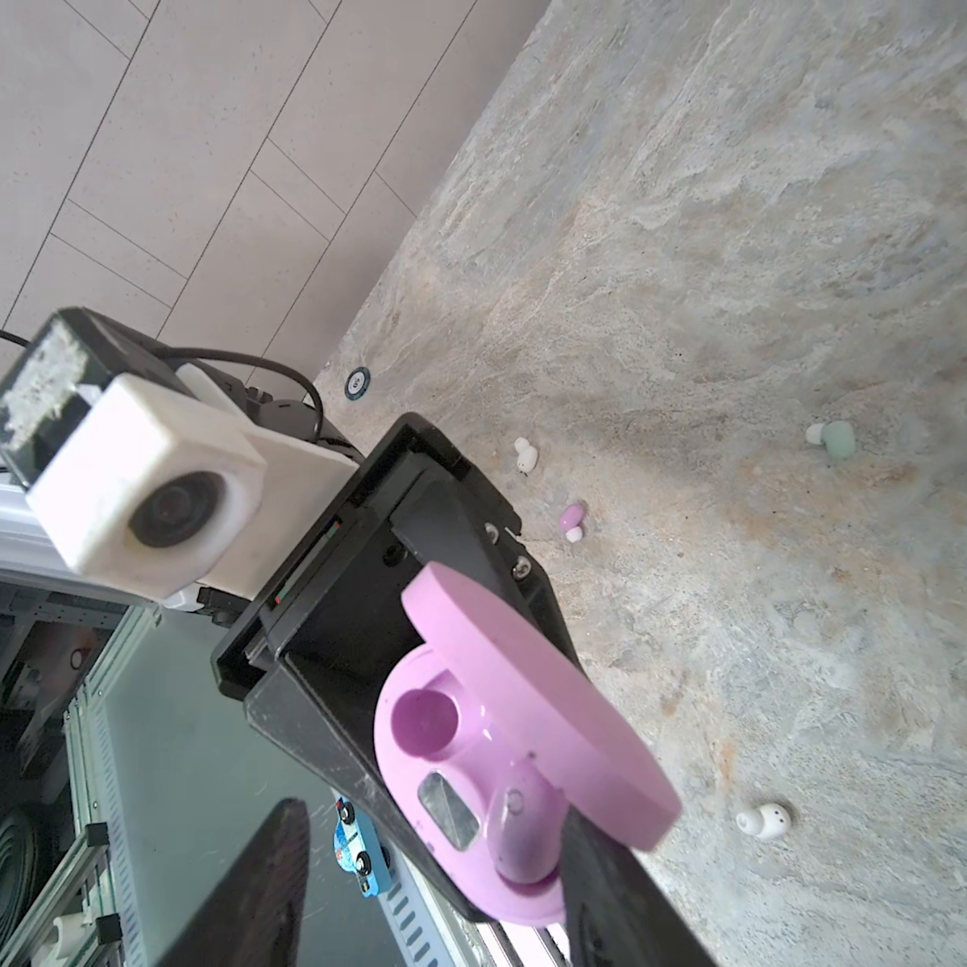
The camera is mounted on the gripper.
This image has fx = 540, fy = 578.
How close are the fingertips to the loose bud at column 574, row 518, distance-wise? Answer: ~350 mm
